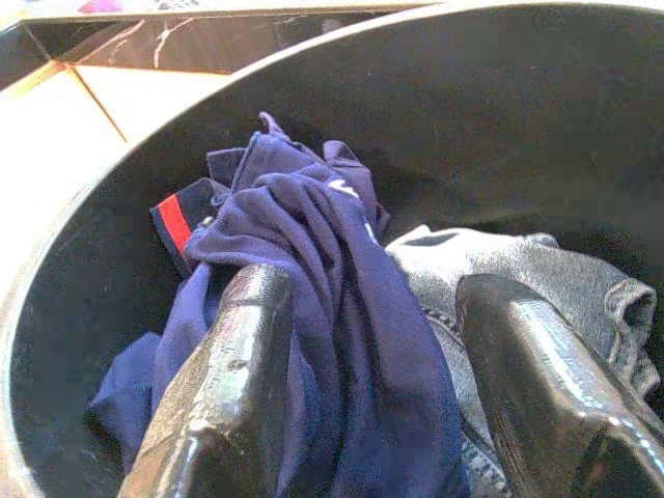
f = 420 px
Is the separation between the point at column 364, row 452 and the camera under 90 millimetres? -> no
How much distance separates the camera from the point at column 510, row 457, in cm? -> 7.3
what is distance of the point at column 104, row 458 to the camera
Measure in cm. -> 14.4
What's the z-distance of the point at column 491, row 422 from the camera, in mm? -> 84
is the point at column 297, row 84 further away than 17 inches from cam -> no
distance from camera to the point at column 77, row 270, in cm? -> 18.3
